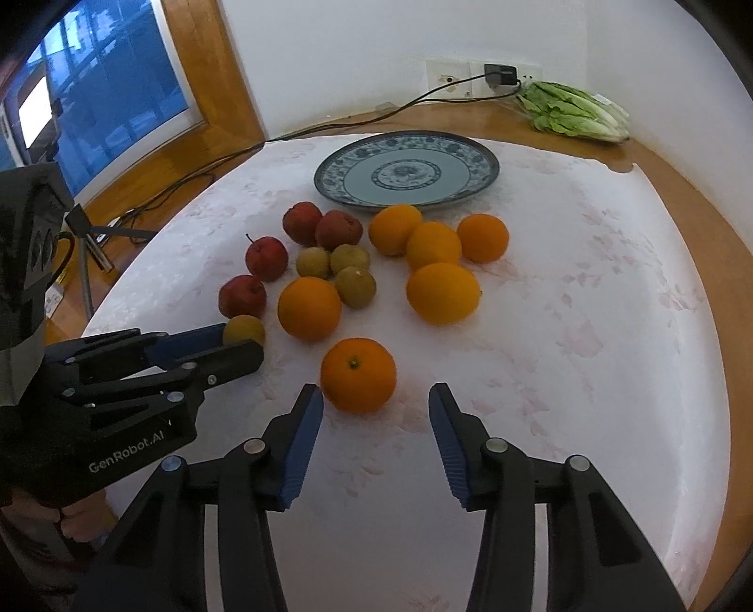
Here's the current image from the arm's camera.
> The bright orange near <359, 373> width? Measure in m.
0.033
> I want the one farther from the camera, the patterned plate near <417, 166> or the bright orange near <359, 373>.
patterned plate
